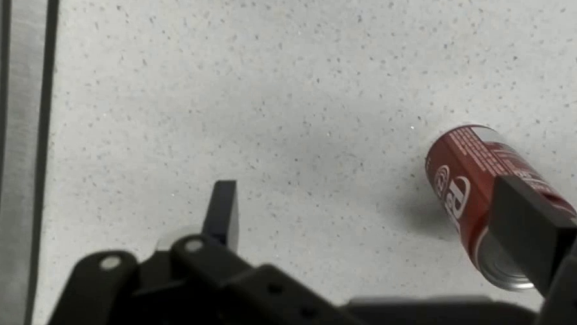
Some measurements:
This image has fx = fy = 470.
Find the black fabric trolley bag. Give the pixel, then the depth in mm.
not found
Give the pixel coordinates of the can.
column 468, row 174
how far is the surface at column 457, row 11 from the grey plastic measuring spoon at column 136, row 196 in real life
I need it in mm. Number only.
not visible
